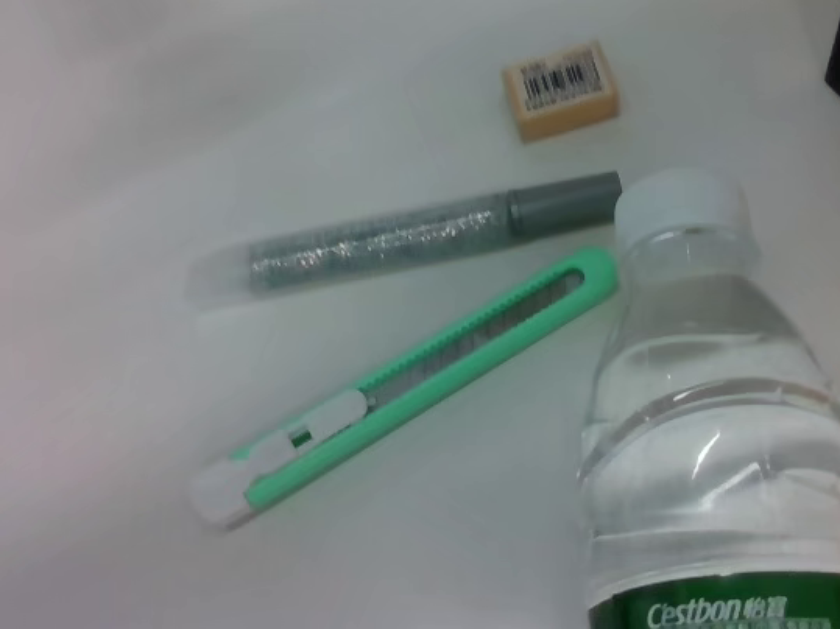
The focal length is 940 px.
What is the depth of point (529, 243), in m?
0.276
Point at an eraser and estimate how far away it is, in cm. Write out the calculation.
Pixel: (563, 92)
Opposite edges: (512, 107), (612, 76)
Apparent span = √((612 − 512)² + (107 − 76)²) = 105 px
Actual span ≈ 3.1 cm
Depth = focal length × actual span / apparent span = 940 × 3.1 / 105 = 27.8 cm
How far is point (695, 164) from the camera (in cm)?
28.1
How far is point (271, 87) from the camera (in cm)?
31.8
